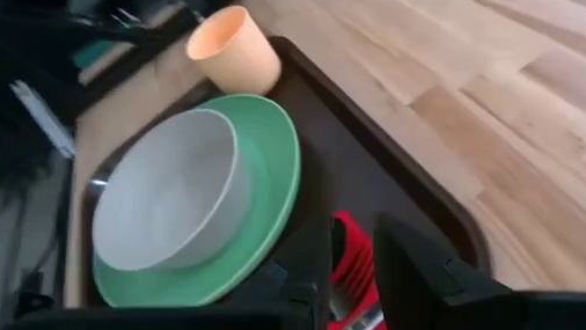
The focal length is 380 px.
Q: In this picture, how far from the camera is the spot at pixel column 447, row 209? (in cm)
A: About 27.0 cm
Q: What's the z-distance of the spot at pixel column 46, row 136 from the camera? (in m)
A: About 0.702 m
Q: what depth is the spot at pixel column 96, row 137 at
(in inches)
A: About 25.8 in
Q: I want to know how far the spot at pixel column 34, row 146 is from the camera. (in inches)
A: About 30.1 in
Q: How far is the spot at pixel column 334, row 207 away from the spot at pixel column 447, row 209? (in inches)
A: About 4.1 in
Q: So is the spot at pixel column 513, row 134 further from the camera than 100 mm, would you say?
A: Yes
